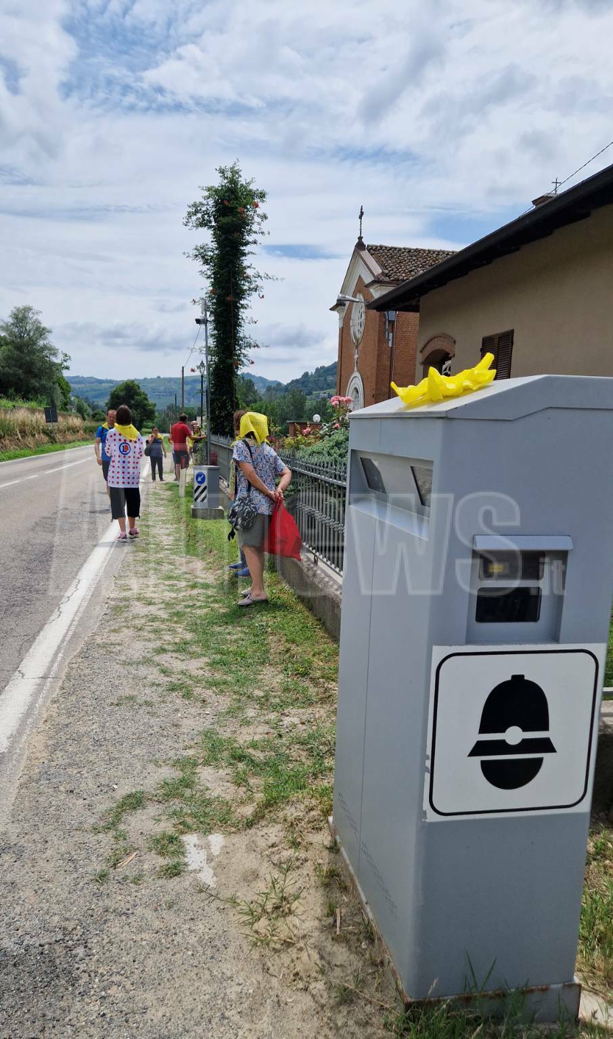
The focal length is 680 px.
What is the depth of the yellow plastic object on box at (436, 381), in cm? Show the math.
Opposite edges: (395, 395), (495, 370)
True size ~ 26.6 cm
Size in pixels = sqrt((495 - 395)**2 + (395 - 370)**2) = 103 px
Distance = focal length * true size / size in pixels = 680 * 26.6 / 103 = 175.6 cm
